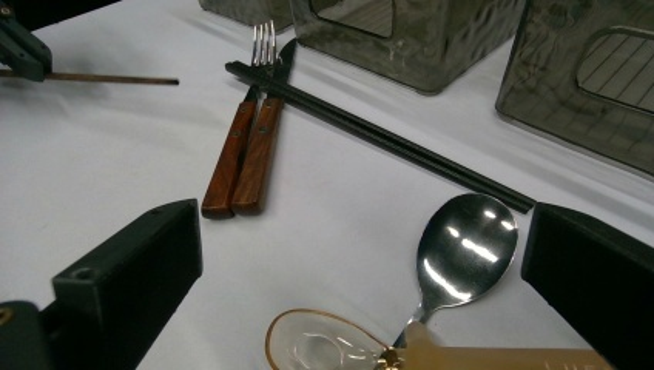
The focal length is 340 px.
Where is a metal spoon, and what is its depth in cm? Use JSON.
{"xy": [466, 248], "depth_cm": 13.8}
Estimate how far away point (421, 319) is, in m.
0.132
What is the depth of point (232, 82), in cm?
27.8
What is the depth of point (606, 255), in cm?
6.6
